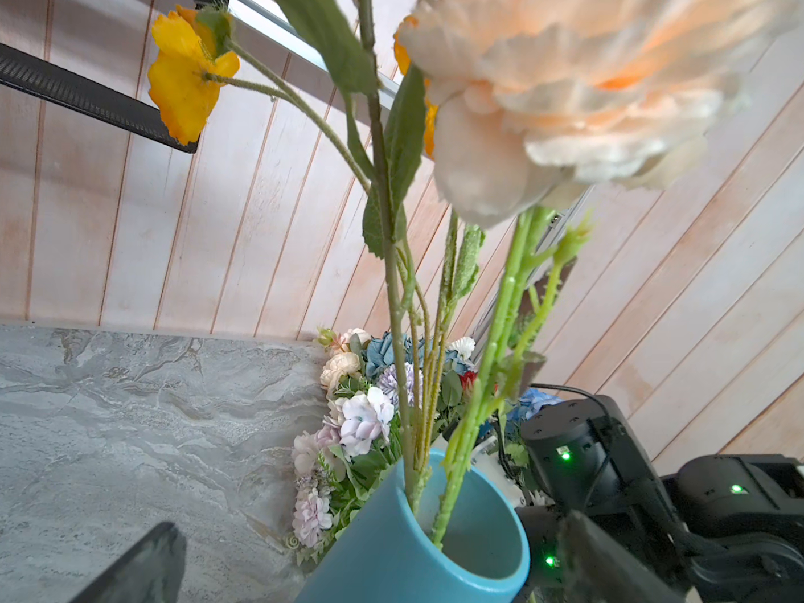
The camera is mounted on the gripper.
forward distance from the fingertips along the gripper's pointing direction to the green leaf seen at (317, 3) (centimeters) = 5.6
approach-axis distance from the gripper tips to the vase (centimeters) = 3.6
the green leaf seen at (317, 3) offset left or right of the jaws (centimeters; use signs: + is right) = -1.1
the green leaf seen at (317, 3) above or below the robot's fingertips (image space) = above
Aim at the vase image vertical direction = down
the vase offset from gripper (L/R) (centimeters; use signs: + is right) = +1.0
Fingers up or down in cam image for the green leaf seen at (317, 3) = up
